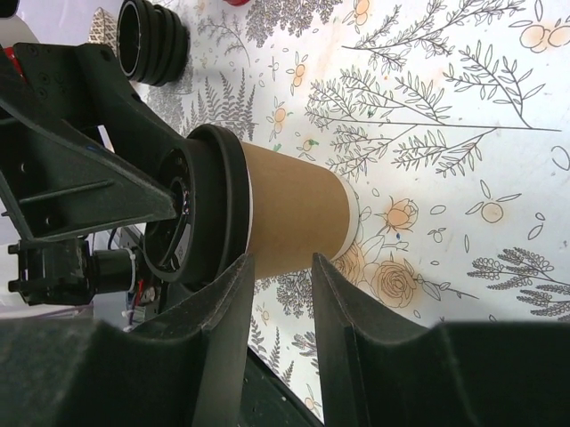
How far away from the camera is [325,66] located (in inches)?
9.48

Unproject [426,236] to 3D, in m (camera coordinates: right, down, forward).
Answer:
(0.074, 0.010, 0.183)

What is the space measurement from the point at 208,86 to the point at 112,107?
168 millimetres

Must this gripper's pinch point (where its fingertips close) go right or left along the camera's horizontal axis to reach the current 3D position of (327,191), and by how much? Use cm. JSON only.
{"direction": "right", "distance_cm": 2.6}

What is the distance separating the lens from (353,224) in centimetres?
22.0

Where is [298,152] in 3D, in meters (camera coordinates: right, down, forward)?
(0.010, -0.048, 0.260)

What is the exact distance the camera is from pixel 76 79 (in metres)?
0.213

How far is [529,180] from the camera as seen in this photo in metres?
0.149

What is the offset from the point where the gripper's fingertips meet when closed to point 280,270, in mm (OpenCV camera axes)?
(-1, 10, 42)

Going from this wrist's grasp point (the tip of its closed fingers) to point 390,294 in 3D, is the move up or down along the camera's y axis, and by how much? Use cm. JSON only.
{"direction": "down", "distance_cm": 2.5}

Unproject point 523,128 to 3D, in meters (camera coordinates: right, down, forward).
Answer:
(0.104, -0.039, 0.151)

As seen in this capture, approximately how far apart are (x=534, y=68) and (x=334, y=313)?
0.469 ft

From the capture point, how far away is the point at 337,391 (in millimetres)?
76

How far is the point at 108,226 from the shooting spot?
18.3 cm

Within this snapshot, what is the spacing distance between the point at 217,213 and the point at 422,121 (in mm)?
119

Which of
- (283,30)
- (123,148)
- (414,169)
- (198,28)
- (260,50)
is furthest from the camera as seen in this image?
(198,28)

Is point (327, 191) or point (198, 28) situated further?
point (198, 28)

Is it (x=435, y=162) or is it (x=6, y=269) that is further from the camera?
(x=6, y=269)

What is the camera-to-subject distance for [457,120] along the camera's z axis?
17.2 cm

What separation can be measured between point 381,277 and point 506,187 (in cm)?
8.1

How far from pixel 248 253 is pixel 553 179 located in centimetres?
13.1

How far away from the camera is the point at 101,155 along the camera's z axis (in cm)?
17.3

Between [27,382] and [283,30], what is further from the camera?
[283,30]

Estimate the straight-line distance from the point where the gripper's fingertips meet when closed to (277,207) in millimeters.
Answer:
31

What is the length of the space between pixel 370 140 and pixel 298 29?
116 millimetres

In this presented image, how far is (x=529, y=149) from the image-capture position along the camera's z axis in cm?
14.9

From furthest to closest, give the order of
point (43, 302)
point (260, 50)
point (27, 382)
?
point (43, 302) > point (260, 50) > point (27, 382)
